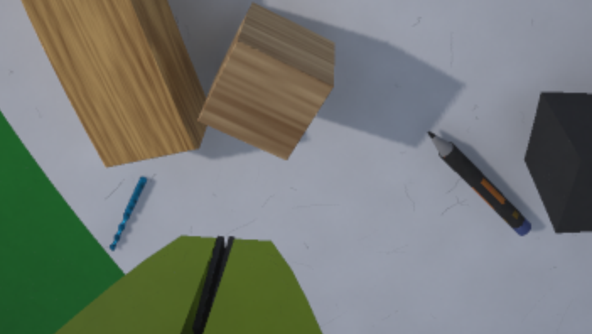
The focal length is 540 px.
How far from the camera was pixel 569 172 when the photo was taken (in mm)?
206

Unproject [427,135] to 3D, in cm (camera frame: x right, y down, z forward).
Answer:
(6.4, -1.5, 25.6)

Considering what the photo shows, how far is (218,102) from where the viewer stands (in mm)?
206

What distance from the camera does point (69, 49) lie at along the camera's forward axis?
0.20 m

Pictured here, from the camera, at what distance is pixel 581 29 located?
21.5 cm

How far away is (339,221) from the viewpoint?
29.4 cm

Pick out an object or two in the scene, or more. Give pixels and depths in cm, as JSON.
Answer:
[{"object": "pen", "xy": [481, 184], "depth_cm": 26.2}, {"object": "block", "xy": [270, 83], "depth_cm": 19.9}]

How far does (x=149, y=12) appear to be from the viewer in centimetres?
20.2

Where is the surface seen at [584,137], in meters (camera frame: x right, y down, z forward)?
(0.121, -0.011, 0.206)

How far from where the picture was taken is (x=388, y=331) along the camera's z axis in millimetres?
356

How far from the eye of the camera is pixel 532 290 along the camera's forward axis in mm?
326
